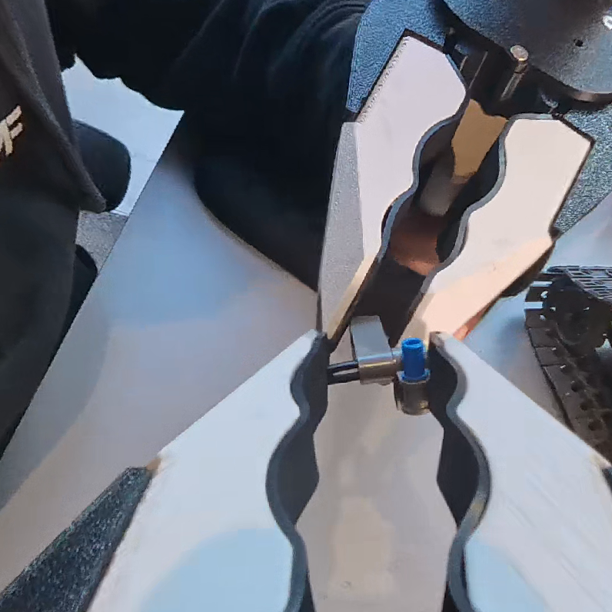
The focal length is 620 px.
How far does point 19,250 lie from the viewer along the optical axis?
268 millimetres

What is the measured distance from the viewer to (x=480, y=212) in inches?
6.81

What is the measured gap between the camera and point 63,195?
11.47 inches

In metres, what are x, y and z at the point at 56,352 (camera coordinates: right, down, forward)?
(-0.107, 0.024, 0.290)

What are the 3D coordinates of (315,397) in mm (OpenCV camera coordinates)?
(3, 19, 120)

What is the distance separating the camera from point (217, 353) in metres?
0.303

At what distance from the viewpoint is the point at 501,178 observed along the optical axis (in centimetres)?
18.1

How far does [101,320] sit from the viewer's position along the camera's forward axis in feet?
1.005

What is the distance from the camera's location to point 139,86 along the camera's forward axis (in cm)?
40.0

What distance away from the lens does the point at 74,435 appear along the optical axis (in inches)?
10.51

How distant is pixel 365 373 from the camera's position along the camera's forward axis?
137 mm

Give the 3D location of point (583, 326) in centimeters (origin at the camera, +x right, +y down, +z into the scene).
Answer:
(14.6, 1.2, 30.8)
